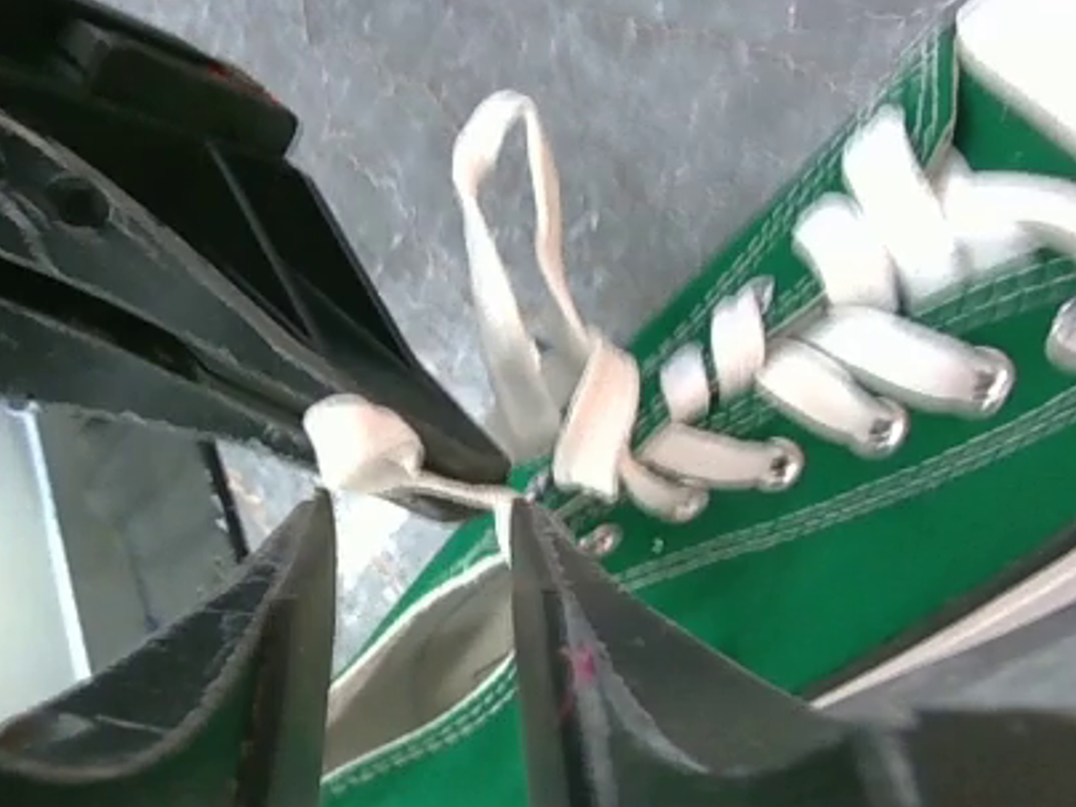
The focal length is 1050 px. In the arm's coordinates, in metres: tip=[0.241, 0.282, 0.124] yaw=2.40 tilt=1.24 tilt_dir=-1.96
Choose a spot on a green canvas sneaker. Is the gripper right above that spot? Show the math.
Green canvas sneaker: at (984, 368)
Spot straight below the gripper: (671, 548)
Gap right in the image ≈ 0.056 m
Gap up in the image ≈ 0.024 m
Image right, in the arm's axes = (cos(yaw), sin(yaw)) = (cos(2.40), sin(2.40)) = (-0.737, 0.675)
Image up, in the arm's axes = (-sin(yaw), cos(yaw)) = (-0.675, -0.737)
Move = gap right · image right + gap up · image up = 0.056 · (-0.737, 0.675) + 0.024 · (-0.675, -0.737) = (-0.057, 0.020) m
Target = tip + move = (0.241, 0.282) + (-0.057, 0.020) = (0.184, 0.302) m
Distance to move = √((-0.057)² + 0.020²) = 0.060 m
Lined up (within 0.02 m)? 0.060 ≥ 0.02, so no
